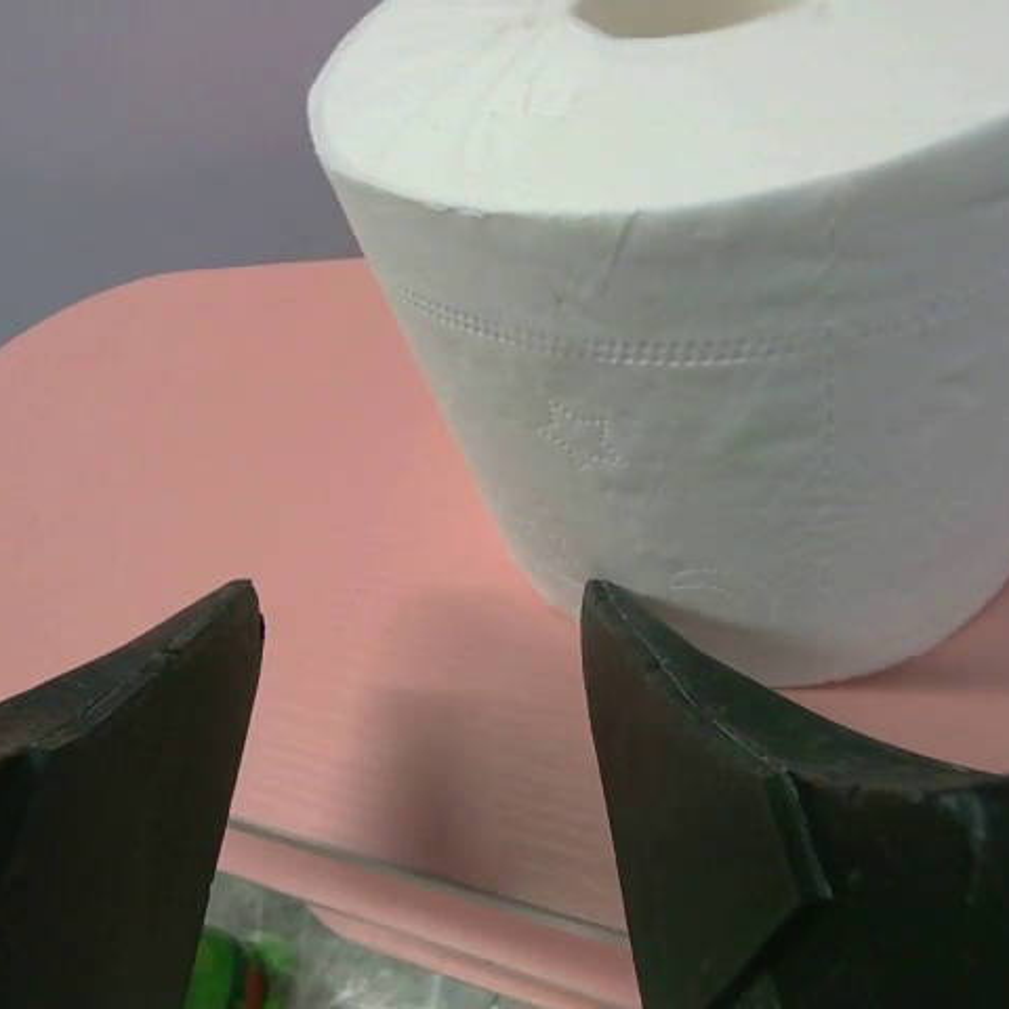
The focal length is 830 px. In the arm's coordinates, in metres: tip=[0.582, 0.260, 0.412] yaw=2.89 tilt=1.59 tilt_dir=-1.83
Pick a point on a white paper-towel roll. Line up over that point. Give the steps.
White paper-towel roll: pixel (740, 272)
Spot straight below the gripper: (466, 676)
Gap right in the image ≈ 0.058 m
Gap up in the image ≈ -0.014 m (measured parallel to the ground, though from here the point appears above the landing spot)
Image right, in the arm's axes = (cos(yaw), sin(yaw)) = (cos(2.89), sin(2.89)) = (-0.969, 0.249)
Image up, in the arm's axes = (-sin(yaw), cos(yaw)) = (-0.249, -0.969)
Move = gap right * image right + gap up * image up = 0.058 * (-0.969, 0.249) + (-0.014) * (-0.249, -0.969) = (-0.053, 0.028) m
Target = tip + move = (0.582, 0.260) + (-0.053, 0.028) = (0.529, 0.288) m
Length of the move = sqrt((-0.053)^2 + 0.028^2) = 0.060 m
Lined up already (within 0.02 m)? 0.060 >= 0.02, so no
